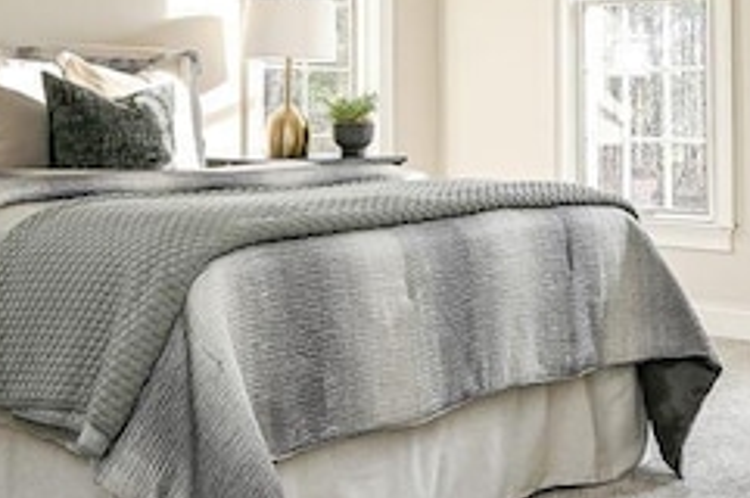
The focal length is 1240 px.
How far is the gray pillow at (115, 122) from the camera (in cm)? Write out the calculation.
Endpoints: (46, 123), (173, 123)
Physical span ≈ 37.0 cm
Span in pixels = 173 − 46 = 127 px
Distance from the camera = focal length × physical span ÷ span in pixels = 1240 × 37.0 ÷ 127 = 361.3 cm
